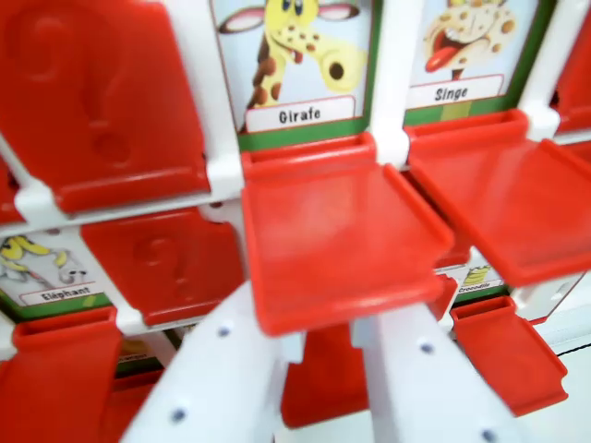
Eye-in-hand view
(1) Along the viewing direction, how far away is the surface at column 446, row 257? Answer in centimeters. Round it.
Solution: ~9cm.
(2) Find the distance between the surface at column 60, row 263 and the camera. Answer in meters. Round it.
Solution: ~0.07m.
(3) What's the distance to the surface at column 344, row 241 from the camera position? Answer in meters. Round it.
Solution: ~0.04m.
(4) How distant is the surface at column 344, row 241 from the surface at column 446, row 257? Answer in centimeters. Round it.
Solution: ~6cm.
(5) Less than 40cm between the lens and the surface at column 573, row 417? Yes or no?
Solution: Yes.
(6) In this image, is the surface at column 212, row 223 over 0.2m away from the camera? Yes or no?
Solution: No.
